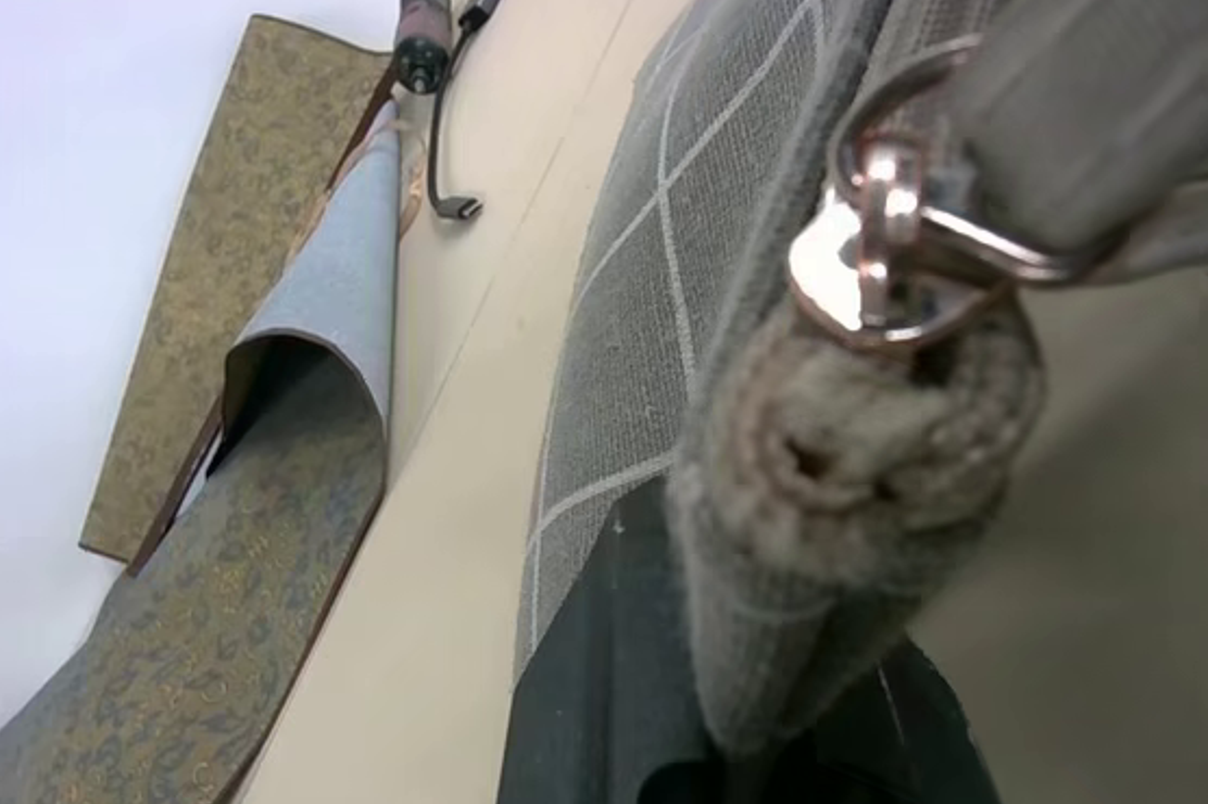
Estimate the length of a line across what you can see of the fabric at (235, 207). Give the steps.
Physical size ≈ 26.4 cm
Edges: (98, 479), (322, 35)
Size in the image = √((322 - 98)² + (479 - 35)²) = 497 px
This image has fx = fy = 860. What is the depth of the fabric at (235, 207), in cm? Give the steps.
Distance = focal length · physical size / size in the image = 860 · 26.4 / 497 = 45.7 cm
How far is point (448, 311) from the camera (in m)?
0.299
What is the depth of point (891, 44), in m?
0.072
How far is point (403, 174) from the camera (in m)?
0.389
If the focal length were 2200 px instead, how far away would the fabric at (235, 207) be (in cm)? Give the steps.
Distance = focal length · physical size / size in the image = 2200 · 26.4 / 497 = 116.9 cm
